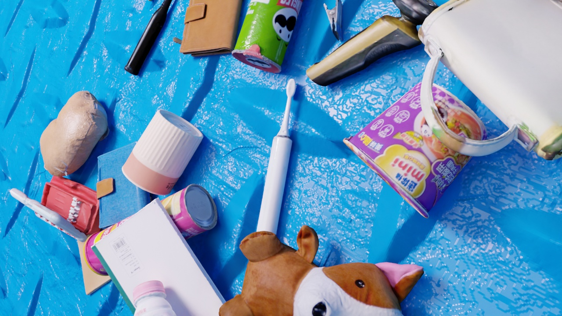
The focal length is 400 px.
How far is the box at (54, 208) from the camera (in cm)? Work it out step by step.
Edges: (11, 188), (92, 233)
Real size parallel to the image plane ≈ 16.8 cm
Apparent size = √((92 − 11)² + (233 − 188)²) = 93 px
Distance from the camera = focal length × real size ÷ apparent size = 400 × 16.8 ÷ 93 = 72.3 cm
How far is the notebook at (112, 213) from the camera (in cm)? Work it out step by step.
Edges: (138, 188), (85, 293)
Real size parallel to the image plane ≈ 20.7 cm
Apparent size = √((138 − 85)² + (293 − 188)²) = 118 px
Distance from the camera = focal length × real size ÷ apparent size = 400 × 20.7 ÷ 118 = 70.2 cm
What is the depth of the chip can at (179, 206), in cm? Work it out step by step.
Edges: (87, 263), (212, 200)
Real size parallel to the image plane ≈ 21.0 cm
Apparent size = √((212 − 87)² + (263 − 200)²) = 140 px
Distance from the camera = focal length × real size ÷ apparent size = 400 × 21.0 ÷ 140 = 60.0 cm
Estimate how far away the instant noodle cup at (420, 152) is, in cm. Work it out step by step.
Edges: (343, 140), (428, 217)
Real size parallel to the image plane ≈ 11.3 cm
Apparent size = √((428 − 343)² + (217 − 140)²) = 115 px
Distance from the camera = focal length × real size ÷ apparent size = 400 × 11.3 ÷ 115 = 39.3 cm
